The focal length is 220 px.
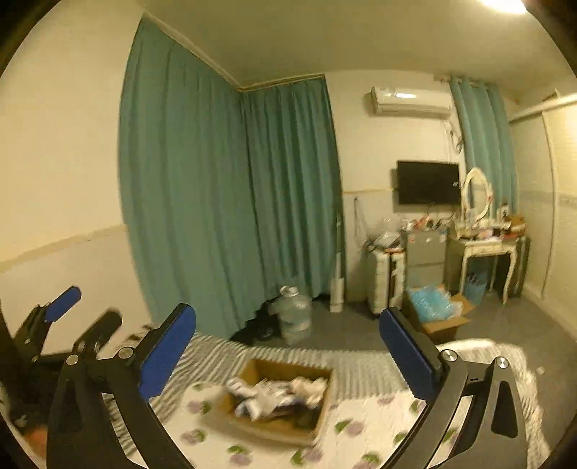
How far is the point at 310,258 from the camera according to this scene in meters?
2.29

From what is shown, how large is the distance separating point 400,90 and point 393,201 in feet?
3.67

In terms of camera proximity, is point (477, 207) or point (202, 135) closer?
point (202, 135)

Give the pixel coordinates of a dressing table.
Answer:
(487, 253)

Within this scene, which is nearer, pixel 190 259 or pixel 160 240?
pixel 160 240

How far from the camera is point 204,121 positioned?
4.651 ft

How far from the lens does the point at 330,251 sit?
2256 millimetres

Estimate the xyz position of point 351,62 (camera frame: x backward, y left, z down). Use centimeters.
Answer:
(-155.9, -60.4, -174.2)

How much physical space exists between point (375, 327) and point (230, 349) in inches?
58.20

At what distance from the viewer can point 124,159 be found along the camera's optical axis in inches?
30.51

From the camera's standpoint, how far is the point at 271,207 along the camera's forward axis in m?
2.30

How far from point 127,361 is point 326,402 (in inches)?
18.74

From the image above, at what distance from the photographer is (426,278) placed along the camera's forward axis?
1678 mm

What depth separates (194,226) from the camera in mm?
1338

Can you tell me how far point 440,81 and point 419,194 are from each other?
1.42m

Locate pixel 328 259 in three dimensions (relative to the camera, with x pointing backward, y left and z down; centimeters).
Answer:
(-227.3, -41.0, 17.3)

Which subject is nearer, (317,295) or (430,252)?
(430,252)

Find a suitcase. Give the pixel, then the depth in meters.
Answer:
(387,281), 1.747 meters

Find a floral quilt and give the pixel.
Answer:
[360,433]

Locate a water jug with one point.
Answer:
[294, 316]

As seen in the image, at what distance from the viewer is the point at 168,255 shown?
1.09 m
